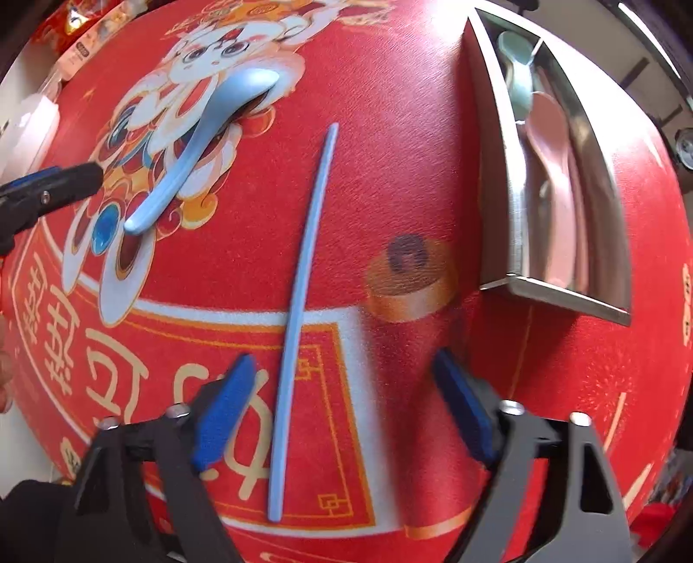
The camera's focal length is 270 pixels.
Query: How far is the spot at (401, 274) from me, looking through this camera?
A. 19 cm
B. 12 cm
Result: B. 12 cm
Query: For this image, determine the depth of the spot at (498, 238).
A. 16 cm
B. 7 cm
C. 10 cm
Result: C. 10 cm
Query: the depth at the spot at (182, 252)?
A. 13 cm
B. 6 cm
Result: A. 13 cm
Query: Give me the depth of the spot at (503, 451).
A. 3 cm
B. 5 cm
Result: B. 5 cm
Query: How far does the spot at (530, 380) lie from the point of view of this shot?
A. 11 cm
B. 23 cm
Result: A. 11 cm
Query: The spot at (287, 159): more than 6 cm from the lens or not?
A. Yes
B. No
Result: A. Yes
